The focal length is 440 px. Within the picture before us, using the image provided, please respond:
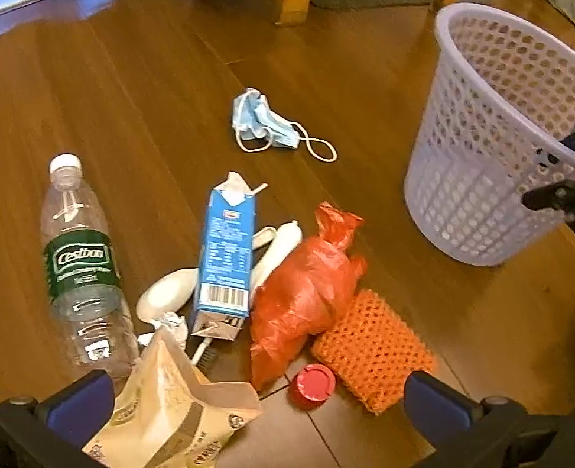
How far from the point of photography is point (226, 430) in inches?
10.23

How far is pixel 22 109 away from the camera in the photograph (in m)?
0.49

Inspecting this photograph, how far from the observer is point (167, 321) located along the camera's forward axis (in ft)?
1.10

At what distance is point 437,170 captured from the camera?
15.77 inches

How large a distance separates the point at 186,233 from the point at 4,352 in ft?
0.69

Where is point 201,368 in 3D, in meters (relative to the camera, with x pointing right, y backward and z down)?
(-0.071, -0.345, 0.110)

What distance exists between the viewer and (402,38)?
714 mm

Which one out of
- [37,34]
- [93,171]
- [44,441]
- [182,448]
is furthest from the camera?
[37,34]

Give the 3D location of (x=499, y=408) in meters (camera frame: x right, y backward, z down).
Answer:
(0.049, -0.085, 0.038)

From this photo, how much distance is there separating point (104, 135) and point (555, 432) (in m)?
0.52

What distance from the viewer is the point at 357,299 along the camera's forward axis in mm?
396

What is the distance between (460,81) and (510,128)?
0.181 ft

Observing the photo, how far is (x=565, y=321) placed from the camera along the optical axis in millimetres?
446

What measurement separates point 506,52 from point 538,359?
1.112ft

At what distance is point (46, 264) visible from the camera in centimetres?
32.9

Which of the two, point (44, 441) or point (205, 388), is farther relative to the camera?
point (205, 388)

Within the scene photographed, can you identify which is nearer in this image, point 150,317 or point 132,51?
point 150,317

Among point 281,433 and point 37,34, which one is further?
point 37,34

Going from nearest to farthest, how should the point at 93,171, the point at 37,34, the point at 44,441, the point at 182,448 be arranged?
1. the point at 44,441
2. the point at 182,448
3. the point at 93,171
4. the point at 37,34

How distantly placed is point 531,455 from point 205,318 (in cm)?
27.6

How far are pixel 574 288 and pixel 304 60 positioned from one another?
0.49 meters

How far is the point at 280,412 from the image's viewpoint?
0.35 meters

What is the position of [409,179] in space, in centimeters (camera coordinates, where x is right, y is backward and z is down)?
(13.5, -47.4, -6.1)
